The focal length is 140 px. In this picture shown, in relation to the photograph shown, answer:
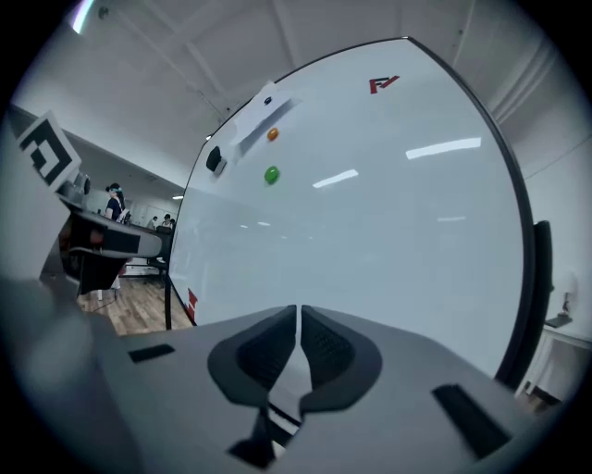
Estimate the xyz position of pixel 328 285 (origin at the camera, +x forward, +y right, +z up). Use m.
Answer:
(0.145, 0.033, -0.053)

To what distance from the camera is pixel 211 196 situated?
39.4 cm

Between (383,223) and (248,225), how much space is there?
0.212 meters

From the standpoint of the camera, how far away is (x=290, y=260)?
7.03 inches

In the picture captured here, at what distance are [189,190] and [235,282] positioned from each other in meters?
0.746

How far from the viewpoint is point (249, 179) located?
27.8cm

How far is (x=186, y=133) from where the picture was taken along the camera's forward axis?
95.63 inches

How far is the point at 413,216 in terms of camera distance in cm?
11.1

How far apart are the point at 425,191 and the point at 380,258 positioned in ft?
0.269

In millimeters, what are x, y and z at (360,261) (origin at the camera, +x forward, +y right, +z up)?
(132, 62, -25)

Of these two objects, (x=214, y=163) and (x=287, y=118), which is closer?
(x=287, y=118)

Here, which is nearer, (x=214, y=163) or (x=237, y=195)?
(x=237, y=195)

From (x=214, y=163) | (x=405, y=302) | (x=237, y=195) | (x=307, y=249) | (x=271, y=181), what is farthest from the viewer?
(x=214, y=163)

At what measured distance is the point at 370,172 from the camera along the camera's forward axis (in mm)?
141

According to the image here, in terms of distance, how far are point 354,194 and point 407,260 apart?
8.7 cm

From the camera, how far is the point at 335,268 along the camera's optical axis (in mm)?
145

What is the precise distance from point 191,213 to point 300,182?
56.4cm

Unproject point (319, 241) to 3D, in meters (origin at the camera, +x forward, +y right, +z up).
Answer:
(0.162, 0.025, -0.005)

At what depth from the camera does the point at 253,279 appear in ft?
0.694

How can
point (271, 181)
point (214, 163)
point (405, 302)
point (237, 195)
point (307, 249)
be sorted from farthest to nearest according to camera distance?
1. point (214, 163)
2. point (237, 195)
3. point (271, 181)
4. point (307, 249)
5. point (405, 302)

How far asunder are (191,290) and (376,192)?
0.537 m

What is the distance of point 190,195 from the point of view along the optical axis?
0.606 meters

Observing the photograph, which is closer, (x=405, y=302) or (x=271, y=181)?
(x=405, y=302)
